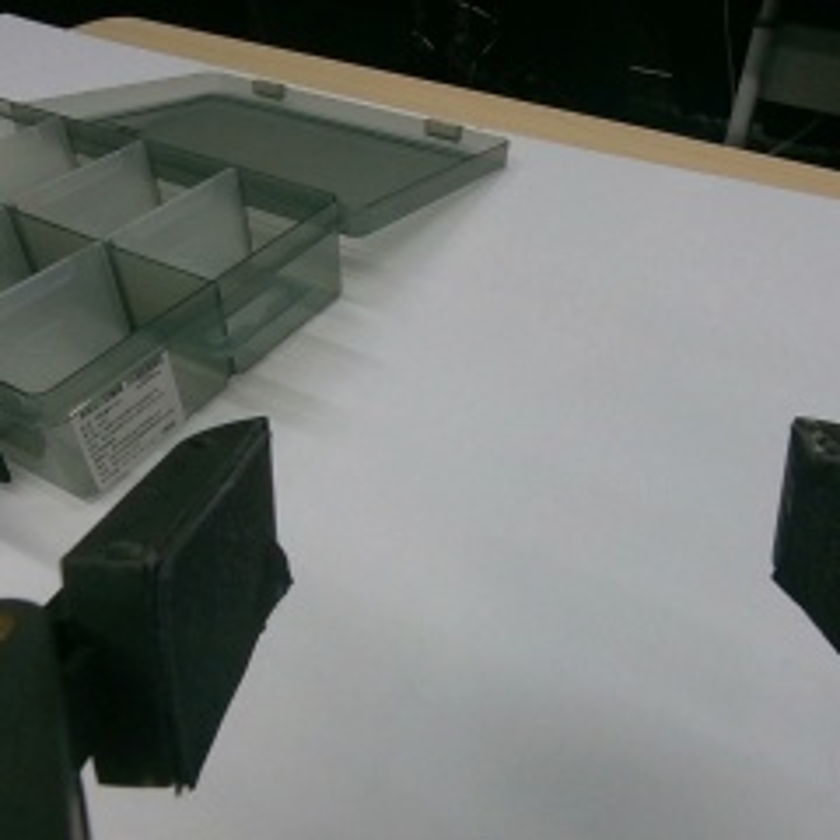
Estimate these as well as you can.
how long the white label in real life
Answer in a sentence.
Lengthwise, the white label comes in at around 33 millimeters.
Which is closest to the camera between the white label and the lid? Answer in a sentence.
The white label and the lid differ in depth, and the closer of them is the white label.
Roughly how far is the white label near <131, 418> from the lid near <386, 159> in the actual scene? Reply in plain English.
Straight-line distance, the white label near <131, 418> to the lid near <386, 159>: 218 millimeters.
